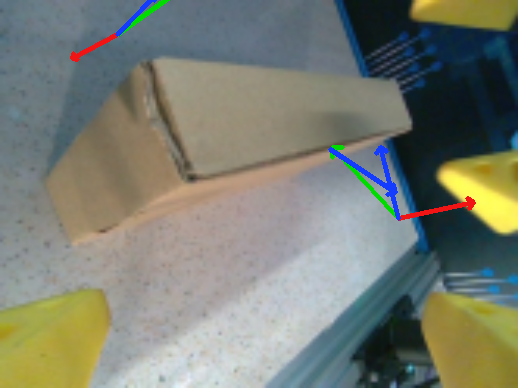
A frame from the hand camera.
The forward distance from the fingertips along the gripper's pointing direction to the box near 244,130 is sixty-nine millimetres.
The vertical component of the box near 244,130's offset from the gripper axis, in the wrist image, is thirty-four millimetres up.
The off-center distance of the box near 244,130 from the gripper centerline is nine millimetres left.
